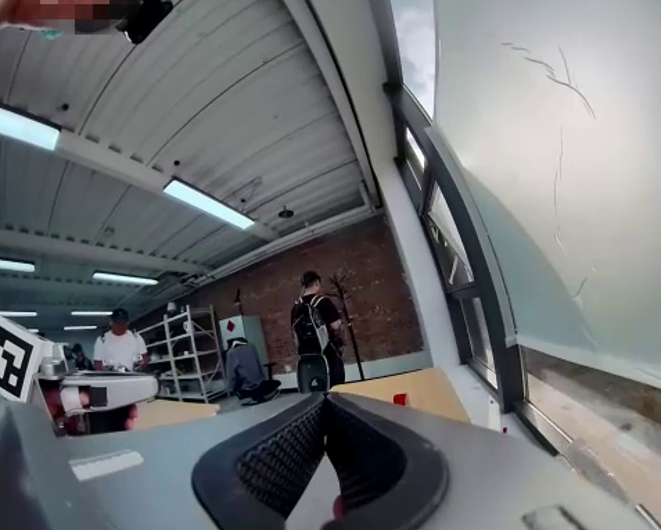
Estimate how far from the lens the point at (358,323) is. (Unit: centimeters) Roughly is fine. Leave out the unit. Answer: 316
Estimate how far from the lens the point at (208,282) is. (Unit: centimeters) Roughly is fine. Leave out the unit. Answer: 425
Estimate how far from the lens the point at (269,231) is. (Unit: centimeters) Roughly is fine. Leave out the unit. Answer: 360
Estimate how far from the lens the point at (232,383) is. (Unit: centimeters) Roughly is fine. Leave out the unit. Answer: 238
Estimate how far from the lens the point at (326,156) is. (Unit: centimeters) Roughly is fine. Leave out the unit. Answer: 237
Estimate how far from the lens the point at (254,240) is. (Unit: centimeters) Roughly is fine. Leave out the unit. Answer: 395
